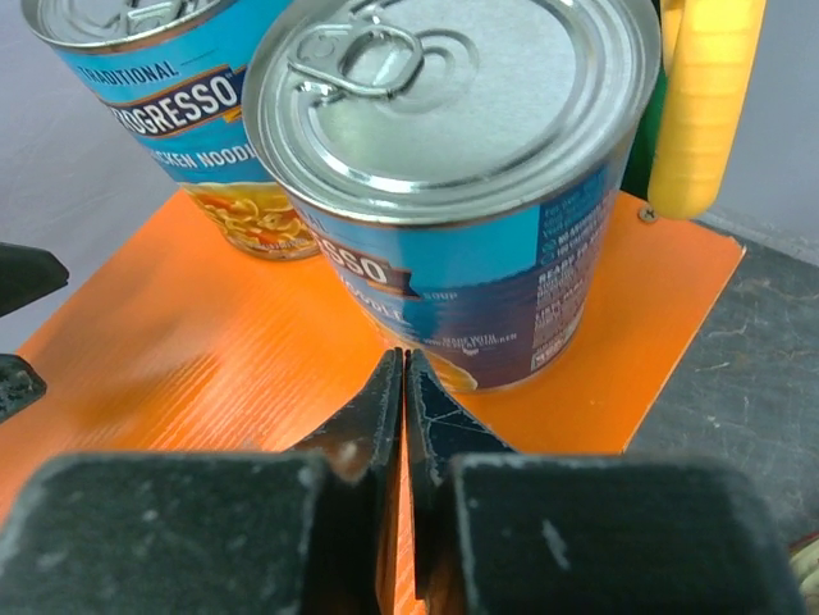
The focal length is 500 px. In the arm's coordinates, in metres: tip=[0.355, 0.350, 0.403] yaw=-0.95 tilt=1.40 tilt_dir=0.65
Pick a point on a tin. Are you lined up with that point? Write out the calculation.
Tin: pixel (444, 140)
Spot straight below the gripper: (403, 365)
Offset right in the image ≈ 0.022 m
Offset up in the image ≈ 0.016 m
Image right, in the arm's axes = (cos(yaw), sin(yaw)) = (cos(-0.95), sin(-0.95)) = (0.582, -0.813)
Image up, in the arm's axes = (-sin(yaw), cos(yaw)) = (0.813, 0.582)
Move = offset right × image right + offset up × image up = 0.022 × (0.582, -0.813) + 0.016 × (0.813, 0.582) = (0.026, -0.009) m
New position = tip + move = (0.355, 0.350) + (0.026, -0.009) = (0.381, 0.341) m
Distance to move = √(0.026² + (-0.009)²) = 0.028 m
Lined up (within 0.02 m)? 0.028 ≥ 0.02, so no
